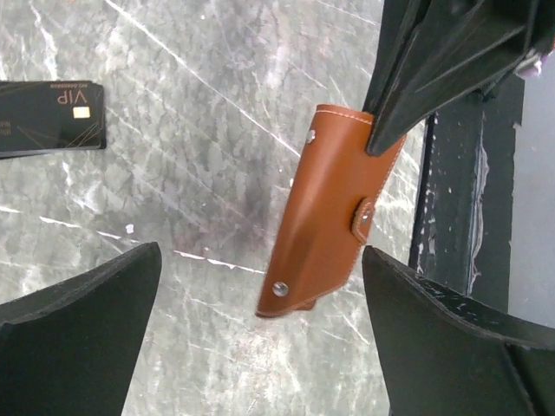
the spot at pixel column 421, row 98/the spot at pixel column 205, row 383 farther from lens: the spot at pixel column 205, row 383
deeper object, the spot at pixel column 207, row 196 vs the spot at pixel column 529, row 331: the spot at pixel column 207, row 196
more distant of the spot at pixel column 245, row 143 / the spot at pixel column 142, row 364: the spot at pixel column 245, row 143
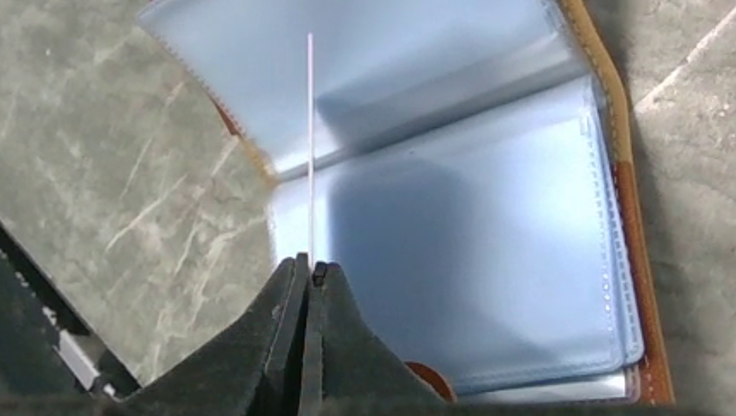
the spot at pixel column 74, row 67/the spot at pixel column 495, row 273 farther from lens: the spot at pixel column 74, row 67
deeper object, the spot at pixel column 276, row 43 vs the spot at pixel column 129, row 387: the spot at pixel column 129, row 387
